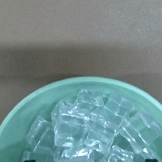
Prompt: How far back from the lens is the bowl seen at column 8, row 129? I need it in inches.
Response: 7

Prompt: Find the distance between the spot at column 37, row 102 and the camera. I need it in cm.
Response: 18

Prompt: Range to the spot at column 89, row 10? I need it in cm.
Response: 20

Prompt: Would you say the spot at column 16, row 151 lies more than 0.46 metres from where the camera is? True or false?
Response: False.

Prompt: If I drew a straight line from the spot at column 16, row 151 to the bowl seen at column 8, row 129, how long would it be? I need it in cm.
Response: 3

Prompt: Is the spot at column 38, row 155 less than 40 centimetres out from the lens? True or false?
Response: True.

